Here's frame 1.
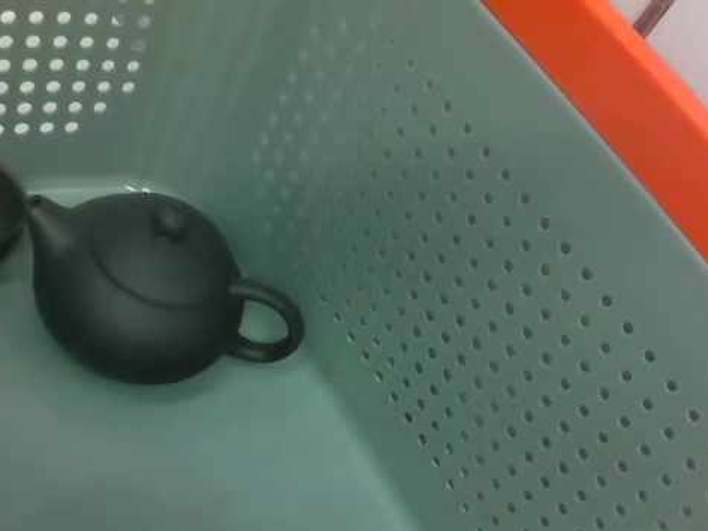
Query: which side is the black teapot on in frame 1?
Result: left
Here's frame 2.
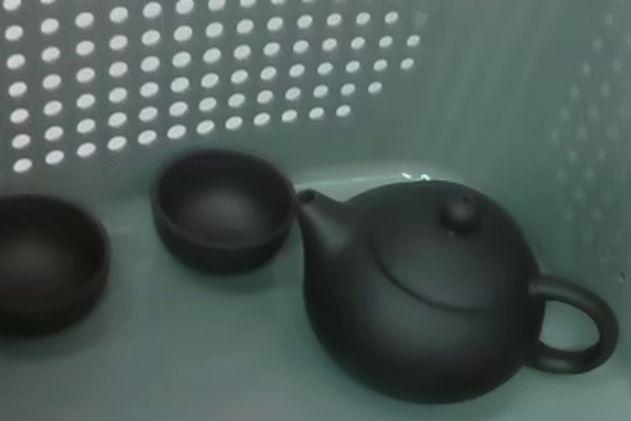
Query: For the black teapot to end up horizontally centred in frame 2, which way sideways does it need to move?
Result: left
